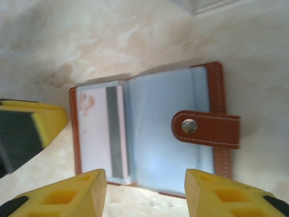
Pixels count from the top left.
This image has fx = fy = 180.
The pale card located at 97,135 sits 9.6 cm from the gripper's fingertips.
